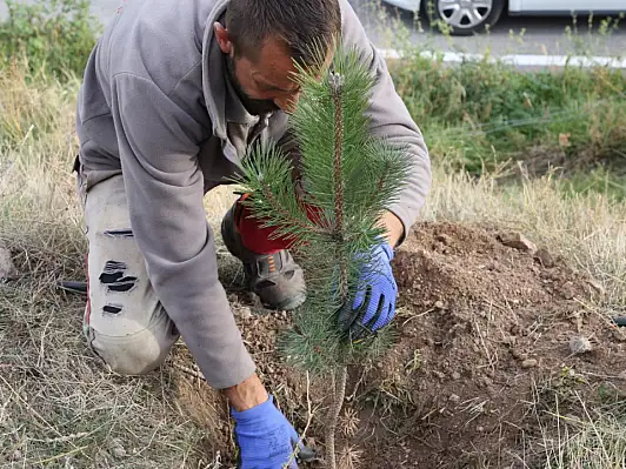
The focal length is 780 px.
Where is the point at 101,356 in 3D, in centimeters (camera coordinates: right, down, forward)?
(-69, 40, 255)

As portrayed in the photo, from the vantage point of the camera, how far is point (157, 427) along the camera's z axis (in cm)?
240

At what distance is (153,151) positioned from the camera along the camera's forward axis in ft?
6.84

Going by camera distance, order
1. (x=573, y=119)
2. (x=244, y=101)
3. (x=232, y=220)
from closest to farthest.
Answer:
(x=244, y=101) → (x=232, y=220) → (x=573, y=119)

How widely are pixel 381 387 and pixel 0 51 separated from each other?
419 centimetres

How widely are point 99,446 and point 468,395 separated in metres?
1.15

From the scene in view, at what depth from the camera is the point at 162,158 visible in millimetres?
2110

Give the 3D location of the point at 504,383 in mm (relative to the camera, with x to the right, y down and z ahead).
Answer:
(609, 476, 2471)

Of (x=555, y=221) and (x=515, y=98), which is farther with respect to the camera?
(x=515, y=98)

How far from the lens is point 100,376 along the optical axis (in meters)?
2.56

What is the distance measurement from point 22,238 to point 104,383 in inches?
35.3

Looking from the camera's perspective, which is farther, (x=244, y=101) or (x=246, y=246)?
(x=246, y=246)

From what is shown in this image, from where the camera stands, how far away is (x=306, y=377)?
266cm

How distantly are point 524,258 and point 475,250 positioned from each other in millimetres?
186

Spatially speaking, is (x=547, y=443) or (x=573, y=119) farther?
(x=573, y=119)

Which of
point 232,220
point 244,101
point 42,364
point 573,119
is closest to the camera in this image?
point 244,101

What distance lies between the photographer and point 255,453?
2.29 m

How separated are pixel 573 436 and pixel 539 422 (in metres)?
0.13

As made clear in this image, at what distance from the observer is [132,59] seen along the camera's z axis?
2.08 metres

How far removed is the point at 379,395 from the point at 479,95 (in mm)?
3404

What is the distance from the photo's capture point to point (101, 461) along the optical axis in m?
2.29

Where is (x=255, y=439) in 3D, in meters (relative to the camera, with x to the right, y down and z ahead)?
(-0.17, 0.60, 2.28)

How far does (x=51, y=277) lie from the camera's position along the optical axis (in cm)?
296
